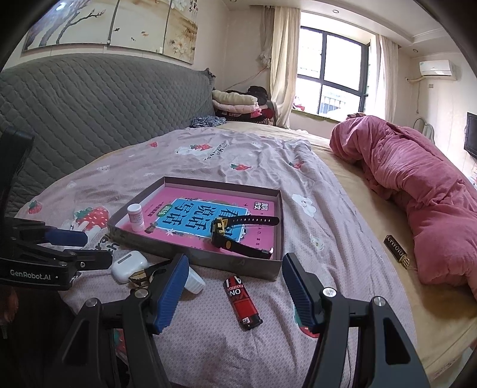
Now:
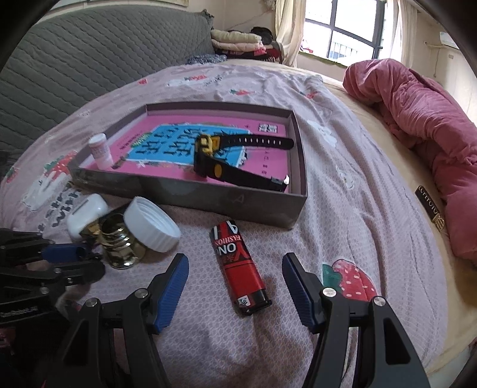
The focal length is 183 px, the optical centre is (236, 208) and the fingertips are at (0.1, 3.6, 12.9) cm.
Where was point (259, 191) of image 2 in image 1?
[254, 259]
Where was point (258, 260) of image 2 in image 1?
[254, 299]
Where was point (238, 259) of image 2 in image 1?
[242, 297]
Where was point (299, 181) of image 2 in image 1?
[280, 251]
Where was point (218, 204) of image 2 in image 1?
[228, 265]
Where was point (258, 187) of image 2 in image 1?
[253, 256]
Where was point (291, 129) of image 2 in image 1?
[278, 207]
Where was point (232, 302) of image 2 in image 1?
[239, 322]
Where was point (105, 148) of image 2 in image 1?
[141, 216]
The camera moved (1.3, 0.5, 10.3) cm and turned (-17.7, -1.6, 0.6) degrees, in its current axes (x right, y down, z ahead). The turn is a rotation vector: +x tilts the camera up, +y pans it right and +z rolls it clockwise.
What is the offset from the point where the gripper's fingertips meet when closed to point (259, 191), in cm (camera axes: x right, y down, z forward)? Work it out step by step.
Same point in image 1: (254, 259)
Lens distortion: too large to triangulate
Estimated depth ≈ 13.9 cm
Right of the camera = (x - centre x) × depth / focal length = (259 - 236) × 13.9 / 183 = 1.7 cm
Down from the camera = (y - centre y) × depth / focal length = (191 - 208) × 13.9 / 183 = -1.3 cm
Offset = (right, down, depth) - fingertips = (1.7, -1.3, 13.9) - (0.1, 3.6, 12.9) = (1.6, -4.9, 1.0) cm
Is that point where the fingertips would close? no
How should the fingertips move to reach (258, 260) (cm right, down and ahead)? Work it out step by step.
Same point in image 1: (254, 299)
Lens distortion: too large to triangulate
Estimated depth ≈ 14.4 cm
Right of the camera = (x - centre x) × depth / focal length = (258 - 236) × 14.4 / 183 = 1.7 cm
Down from the camera = (y - centre y) × depth / focal length = (260 - 208) × 14.4 / 183 = 4.1 cm
Offset = (right, down, depth) - fingertips = (1.7, 4.1, 14.4) - (0.1, 3.6, 12.9) = (1.6, 0.5, 1.5) cm
Is that point where the fingertips would close? maybe
